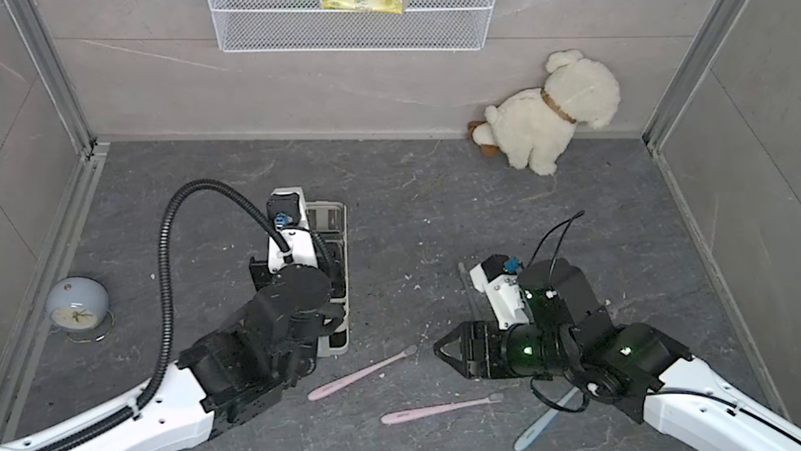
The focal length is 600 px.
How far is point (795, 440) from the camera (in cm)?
47.3
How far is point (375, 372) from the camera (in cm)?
91.5
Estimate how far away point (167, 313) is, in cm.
52.3
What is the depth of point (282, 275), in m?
0.547
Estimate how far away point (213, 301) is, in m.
1.002
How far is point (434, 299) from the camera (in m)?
0.999
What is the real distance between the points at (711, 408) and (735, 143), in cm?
68.6
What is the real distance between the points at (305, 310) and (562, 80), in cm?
76.4
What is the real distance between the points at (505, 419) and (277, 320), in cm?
51.1
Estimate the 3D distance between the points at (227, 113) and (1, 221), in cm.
45.3
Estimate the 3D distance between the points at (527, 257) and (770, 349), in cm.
40.5
